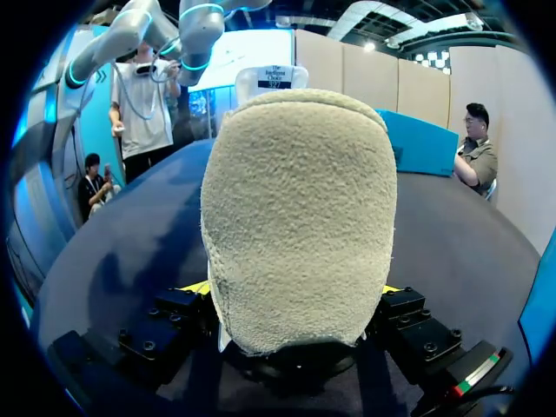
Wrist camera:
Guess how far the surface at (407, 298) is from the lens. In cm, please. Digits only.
6.6

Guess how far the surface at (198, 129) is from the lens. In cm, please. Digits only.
177.3

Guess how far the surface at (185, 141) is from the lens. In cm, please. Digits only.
178.0

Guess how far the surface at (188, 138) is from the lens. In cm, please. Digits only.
178.3

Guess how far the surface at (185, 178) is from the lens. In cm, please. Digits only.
33.9

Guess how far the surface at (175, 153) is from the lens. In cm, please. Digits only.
59.8

